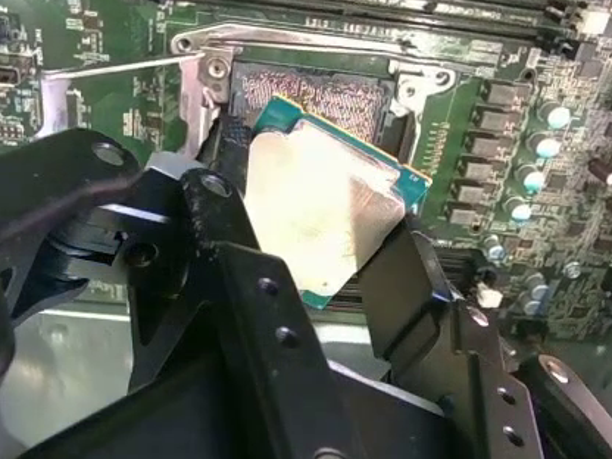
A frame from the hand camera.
Where along the depth axis is the spot at pixel [34, 252], counting from the camera?
1: 52 mm 2: 86 mm
=> 2: 86 mm
Please give distance of the spot at pixel [559, 350] from the spot at pixel [542, 334].
=> 11 mm
how far apart the spot at pixel [34, 252] and the spot at pixel [596, 412]
1: 428 mm 2: 49 mm 3: 207 mm 4: 100 mm
=> 4: 100 mm
How far back from the lens is the spot at pixel [559, 350]?
1: 284 mm 2: 1153 mm 3: 572 mm 4: 2325 mm
=> 1: 284 mm
Which of these is closer to the viewer: the spot at pixel [336, 164] or the spot at pixel [556, 318]?
1: the spot at pixel [336, 164] 2: the spot at pixel [556, 318]
=> 1: the spot at pixel [336, 164]
